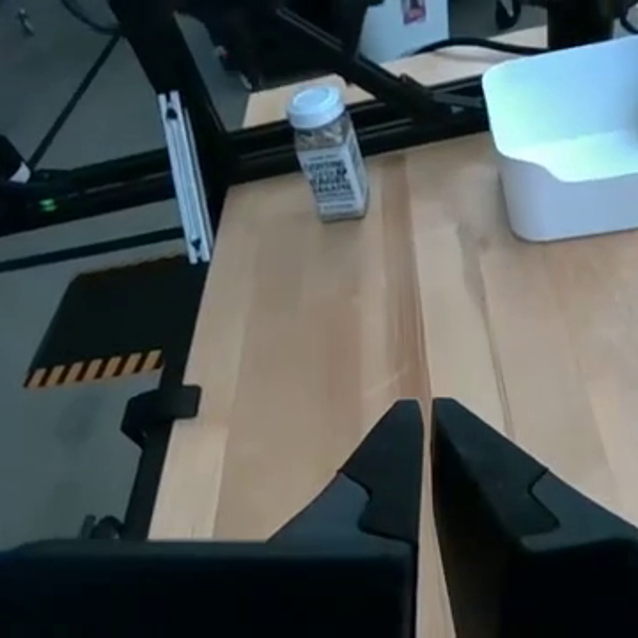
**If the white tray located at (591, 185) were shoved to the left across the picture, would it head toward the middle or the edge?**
The middle

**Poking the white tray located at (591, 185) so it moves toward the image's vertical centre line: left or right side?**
Right

